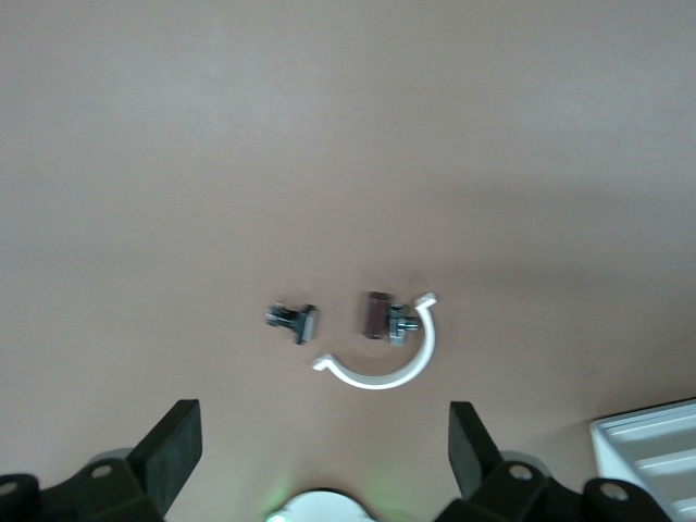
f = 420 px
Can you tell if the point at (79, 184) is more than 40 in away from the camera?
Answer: no
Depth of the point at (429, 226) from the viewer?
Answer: 0.564 m
